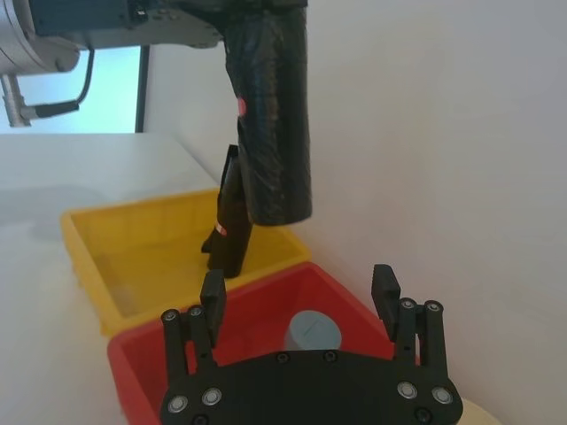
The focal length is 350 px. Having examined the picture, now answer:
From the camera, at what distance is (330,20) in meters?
0.415

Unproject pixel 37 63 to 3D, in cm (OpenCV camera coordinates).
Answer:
(-14.0, -8.5, 19.5)

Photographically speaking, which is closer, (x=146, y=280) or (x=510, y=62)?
(x=510, y=62)

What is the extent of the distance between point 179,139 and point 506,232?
662mm

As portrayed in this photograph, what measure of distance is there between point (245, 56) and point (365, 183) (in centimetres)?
26.2

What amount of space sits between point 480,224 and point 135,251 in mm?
397

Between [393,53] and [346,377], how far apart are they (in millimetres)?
348

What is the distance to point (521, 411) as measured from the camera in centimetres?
31.8

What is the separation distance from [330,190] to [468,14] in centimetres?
23.4

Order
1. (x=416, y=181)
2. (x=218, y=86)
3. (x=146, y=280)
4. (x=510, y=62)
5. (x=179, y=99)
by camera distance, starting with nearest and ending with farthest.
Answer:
(x=510, y=62)
(x=416, y=181)
(x=146, y=280)
(x=218, y=86)
(x=179, y=99)

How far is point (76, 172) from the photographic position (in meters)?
0.557

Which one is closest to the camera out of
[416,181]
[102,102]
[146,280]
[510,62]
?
[510,62]

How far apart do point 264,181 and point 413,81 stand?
9.21 inches

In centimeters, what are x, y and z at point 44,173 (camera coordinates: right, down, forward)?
(-37.0, -5.9, 53.1)

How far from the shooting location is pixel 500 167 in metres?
0.302

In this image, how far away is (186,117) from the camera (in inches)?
29.02

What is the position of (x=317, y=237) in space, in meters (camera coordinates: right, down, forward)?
(0.045, 0.035, 0.483)

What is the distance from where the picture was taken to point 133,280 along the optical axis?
407mm

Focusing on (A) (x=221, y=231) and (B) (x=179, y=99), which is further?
(B) (x=179, y=99)

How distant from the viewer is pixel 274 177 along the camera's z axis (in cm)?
20.4

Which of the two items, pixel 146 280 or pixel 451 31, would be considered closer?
pixel 451 31

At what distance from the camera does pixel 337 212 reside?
452 millimetres

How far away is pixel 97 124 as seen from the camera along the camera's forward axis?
1.033 metres
